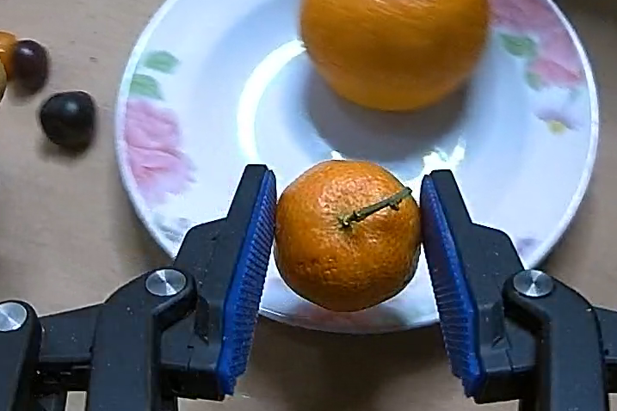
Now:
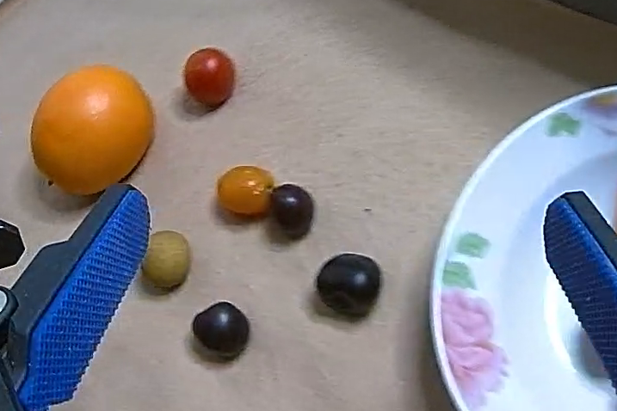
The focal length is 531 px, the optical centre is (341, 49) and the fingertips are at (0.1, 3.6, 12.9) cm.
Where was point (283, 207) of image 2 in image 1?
[21, 61]
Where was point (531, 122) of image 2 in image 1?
out of view
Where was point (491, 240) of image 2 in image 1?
[182, 59]
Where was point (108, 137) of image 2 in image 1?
out of view
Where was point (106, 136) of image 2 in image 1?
out of view
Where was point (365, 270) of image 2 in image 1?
[78, 101]
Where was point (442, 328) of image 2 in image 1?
[125, 131]
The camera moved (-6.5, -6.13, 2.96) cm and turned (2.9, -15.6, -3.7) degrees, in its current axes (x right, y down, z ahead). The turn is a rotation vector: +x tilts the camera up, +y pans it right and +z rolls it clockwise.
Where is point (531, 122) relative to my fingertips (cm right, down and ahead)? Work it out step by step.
In image 1: out of view, so can't triangulate
Depth by eye ≈ 21.1 cm
Right of the camera ≈ 7.9 cm
Down from the camera ≈ 3.1 cm
From the fingertips = (right, down, depth) − fingertips = (7.9, 3.1, 21.1) − (0.1, 3.6, 12.9) = (7.8, -0.5, 8.2) cm
If I closed now, would that point be between the fingertips? no
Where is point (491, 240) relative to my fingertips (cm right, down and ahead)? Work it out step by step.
In image 1: (182, 59)
Lens distortion: too large to triangulate
Depth by eye ≈ 19.1 cm
Right of the camera ≈ 5.8 cm
Down from the camera ≈ 7.4 cm
From the fingertips = (right, down, depth) − fingertips = (5.8, 7.4, 19.1) − (0.1, 3.6, 12.9) = (5.7, 3.8, 6.2) cm
If I closed now, would that point be between the fingertips? no
